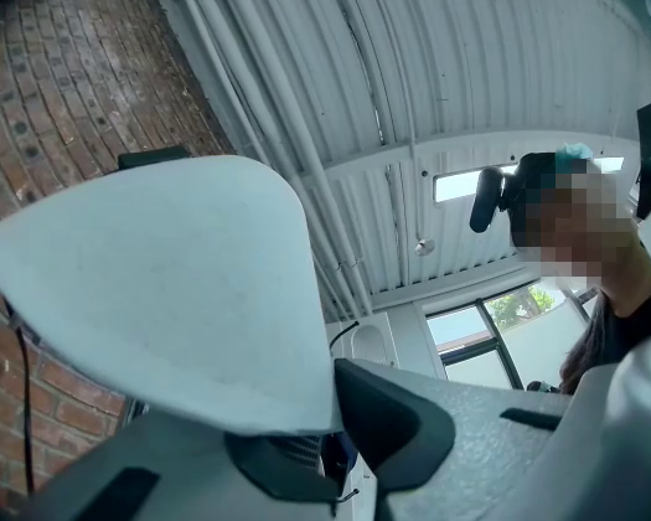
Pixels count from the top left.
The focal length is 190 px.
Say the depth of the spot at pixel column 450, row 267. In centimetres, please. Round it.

231

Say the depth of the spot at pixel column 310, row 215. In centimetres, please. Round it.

132

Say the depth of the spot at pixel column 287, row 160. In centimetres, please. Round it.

107

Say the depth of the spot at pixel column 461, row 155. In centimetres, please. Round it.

134

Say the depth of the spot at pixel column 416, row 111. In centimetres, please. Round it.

115

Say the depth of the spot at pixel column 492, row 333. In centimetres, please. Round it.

193

